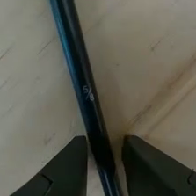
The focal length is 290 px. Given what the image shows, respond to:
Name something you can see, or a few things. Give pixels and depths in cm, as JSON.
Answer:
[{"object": "brush", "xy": [78, 68], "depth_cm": 9.7}]

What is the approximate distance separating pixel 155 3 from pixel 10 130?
0.226 feet

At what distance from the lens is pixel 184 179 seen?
0.071 metres

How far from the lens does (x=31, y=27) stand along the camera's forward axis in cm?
9.9

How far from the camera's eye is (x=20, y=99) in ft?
0.340

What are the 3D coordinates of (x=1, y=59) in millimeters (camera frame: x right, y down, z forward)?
(-35, -14, 101)

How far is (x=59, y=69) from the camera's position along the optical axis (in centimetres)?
10.1

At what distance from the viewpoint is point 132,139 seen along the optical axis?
0.335ft

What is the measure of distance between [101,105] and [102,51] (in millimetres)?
19

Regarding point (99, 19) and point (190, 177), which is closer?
point (190, 177)

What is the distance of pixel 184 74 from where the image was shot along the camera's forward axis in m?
0.100

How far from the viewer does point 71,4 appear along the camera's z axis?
9.5 cm

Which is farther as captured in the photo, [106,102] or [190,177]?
[106,102]

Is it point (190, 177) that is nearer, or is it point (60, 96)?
point (190, 177)

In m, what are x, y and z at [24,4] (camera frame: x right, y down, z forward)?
(-0.026, -0.033, 0.098)

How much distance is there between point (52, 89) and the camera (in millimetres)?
103

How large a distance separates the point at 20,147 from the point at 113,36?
53mm

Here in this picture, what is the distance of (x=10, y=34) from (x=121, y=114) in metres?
0.049
